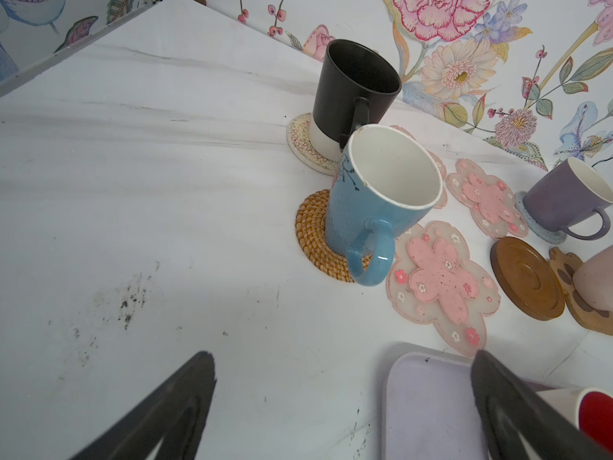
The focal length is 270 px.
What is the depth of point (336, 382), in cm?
20.9
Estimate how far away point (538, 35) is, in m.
0.470
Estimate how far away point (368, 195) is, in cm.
18.4
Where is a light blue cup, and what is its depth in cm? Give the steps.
Pixel: (374, 159)
Endpoints: (336, 252), (413, 139)
Span in the image = √((413 − 336)² + (252 − 139)²) = 137 px
Real span ≈ 11.9 cm
Depth = focal length × real span / span in the image = 270 × 11.9 / 137 = 23.5 cm
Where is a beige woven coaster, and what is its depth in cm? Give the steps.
Pixel: (311, 213)
Endpoints: (308, 197), (330, 275)
Span in the image = √((330 − 308)² + (275 − 197)²) = 81 px
Real span ≈ 8.5 cm
Depth = focal length × real span / span in the image = 270 × 8.5 / 81 = 28.3 cm
